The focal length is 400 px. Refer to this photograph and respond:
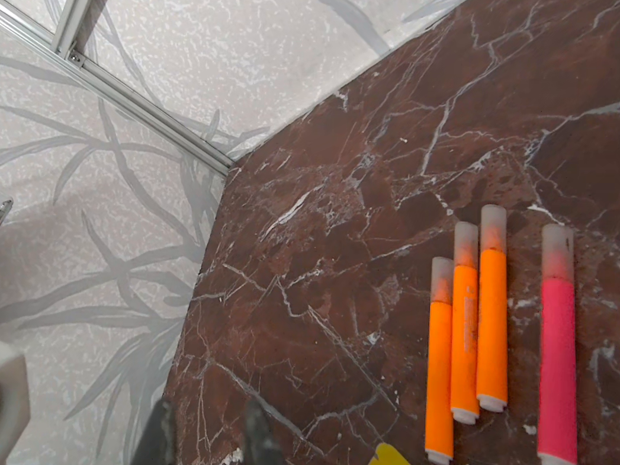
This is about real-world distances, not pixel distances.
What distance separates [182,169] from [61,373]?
41.2 centimetres

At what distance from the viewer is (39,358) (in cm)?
53.0

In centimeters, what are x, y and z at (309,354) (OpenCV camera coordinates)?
(-0.7, 11.1, 42.2)

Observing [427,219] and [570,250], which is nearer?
[570,250]

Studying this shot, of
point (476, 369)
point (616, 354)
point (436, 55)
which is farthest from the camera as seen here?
point (436, 55)

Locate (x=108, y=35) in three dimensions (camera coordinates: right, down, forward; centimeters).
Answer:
(-34.8, -32.2, 60.8)

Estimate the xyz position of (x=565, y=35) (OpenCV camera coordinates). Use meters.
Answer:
(0.200, -0.154, 0.383)

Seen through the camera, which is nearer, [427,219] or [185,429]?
[427,219]

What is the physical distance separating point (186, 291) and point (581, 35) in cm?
62.1

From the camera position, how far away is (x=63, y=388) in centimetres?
54.9

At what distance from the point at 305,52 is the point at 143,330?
50.3 cm

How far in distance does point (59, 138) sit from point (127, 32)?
21.1 centimetres

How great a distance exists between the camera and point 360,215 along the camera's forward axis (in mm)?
460

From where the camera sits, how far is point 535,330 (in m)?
0.304

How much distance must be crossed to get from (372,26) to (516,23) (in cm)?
19.9

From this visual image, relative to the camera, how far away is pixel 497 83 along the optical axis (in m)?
0.410

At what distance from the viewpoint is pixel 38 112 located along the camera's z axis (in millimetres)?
592

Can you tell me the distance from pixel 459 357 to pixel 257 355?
0.237 metres

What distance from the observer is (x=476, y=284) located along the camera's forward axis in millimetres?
333

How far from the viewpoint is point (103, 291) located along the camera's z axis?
619 millimetres

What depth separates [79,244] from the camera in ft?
1.979

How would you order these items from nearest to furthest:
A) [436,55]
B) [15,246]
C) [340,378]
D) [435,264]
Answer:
[435,264]
[340,378]
[436,55]
[15,246]

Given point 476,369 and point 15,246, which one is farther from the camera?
point 15,246
